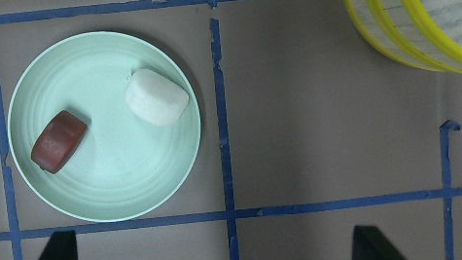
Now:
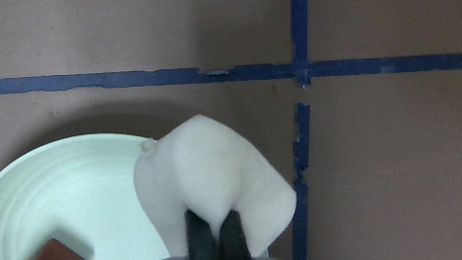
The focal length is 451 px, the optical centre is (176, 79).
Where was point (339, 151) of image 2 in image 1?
[238, 47]
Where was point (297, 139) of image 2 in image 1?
[213, 41]
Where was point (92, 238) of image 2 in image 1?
[90, 111]
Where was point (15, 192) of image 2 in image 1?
[42, 80]
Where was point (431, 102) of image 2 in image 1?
[288, 14]
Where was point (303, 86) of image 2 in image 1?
[213, 7]
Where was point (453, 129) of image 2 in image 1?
[303, 30]
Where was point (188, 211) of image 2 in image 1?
moved
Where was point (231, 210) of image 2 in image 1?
moved
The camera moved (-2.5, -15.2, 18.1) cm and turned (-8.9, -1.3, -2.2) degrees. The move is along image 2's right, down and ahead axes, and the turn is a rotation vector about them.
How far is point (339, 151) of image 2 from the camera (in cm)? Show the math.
In image 1: (238, 47)
Lens distortion: small
With the camera's turn undone = (238, 47) rotated by (8.9, 1.3, 2.2) degrees = (253, -22)
Shift in y = -22 - 151 = -173 px
Pixels from centre = -22 - 79 = -101 px
Depth = (focal length · move down - pixels from centre · move ahead) / shift = (451 · (-15.2) - (-101) · 18.1) / (-173) = (-6855.2 - (-1828.1)) / (-173) = -5027.1 / (-173) = 29.1 cm
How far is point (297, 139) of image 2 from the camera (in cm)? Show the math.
In image 1: (213, 41)
Lens distortion: small
With the camera's turn undone = (213, 41) rotated by (8.9, 1.3, 2.2) degrees = (227, -30)
Shift in y = -30 - 139 = -169 px
Pixels from centre = -30 - 79 = -109 px
Depth = (focal length · move down - pixels from centre · move ahead) / shift = (451 · (-15.2) - (-109) · 18.1) / (-169) = (-6855.2 - (-1972.9)) / (-169) = -4882.3 / (-169) = 28.9 cm
